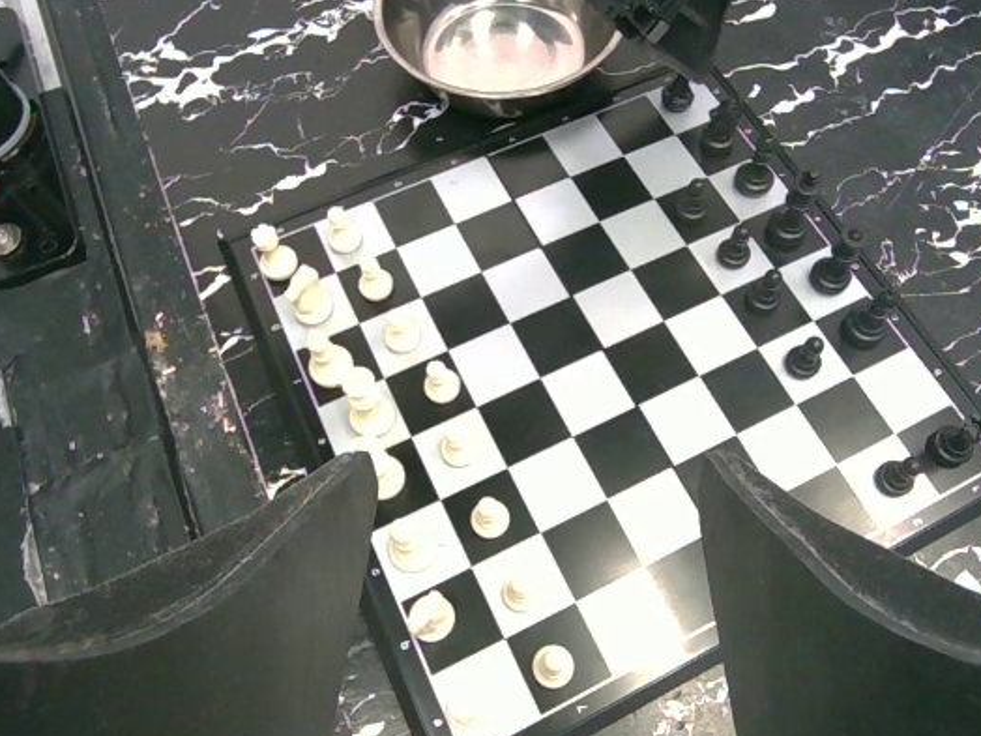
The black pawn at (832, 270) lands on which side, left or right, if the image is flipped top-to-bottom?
right

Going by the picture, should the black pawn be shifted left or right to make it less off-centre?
left

